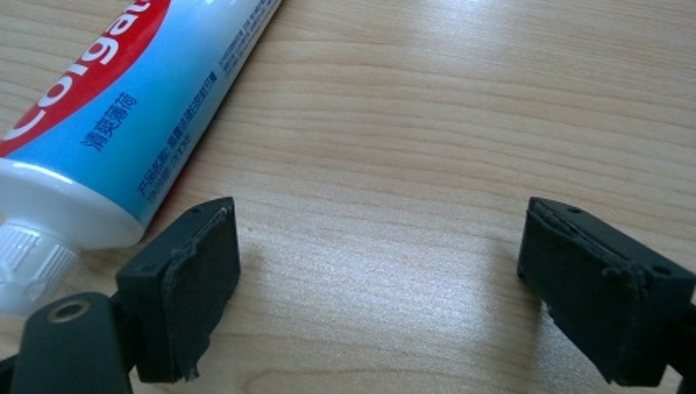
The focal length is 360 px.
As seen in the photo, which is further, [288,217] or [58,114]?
[288,217]

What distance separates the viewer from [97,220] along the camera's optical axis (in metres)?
0.09

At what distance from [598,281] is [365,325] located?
0.187 feet

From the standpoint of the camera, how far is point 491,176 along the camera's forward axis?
0.395 ft

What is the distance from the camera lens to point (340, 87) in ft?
0.46

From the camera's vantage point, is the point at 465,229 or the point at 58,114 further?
the point at 465,229

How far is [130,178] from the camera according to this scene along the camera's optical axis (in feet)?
0.29

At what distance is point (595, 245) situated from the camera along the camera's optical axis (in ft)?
0.22

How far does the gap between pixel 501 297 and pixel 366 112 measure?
3.05 inches

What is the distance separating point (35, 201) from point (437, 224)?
0.10 metres

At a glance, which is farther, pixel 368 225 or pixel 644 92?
pixel 644 92

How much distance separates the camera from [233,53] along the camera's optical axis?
0.407 feet

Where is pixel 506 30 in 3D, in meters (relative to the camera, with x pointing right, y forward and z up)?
(0.069, 0.154, 0.072)

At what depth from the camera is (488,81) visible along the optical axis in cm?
14.0

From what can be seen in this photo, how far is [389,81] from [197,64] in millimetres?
70

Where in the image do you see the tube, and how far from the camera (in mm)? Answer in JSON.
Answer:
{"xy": [123, 105], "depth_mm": 91}

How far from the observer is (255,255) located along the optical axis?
10.8cm

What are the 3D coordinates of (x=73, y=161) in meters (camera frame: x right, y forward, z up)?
(-0.063, 0.081, 0.008)
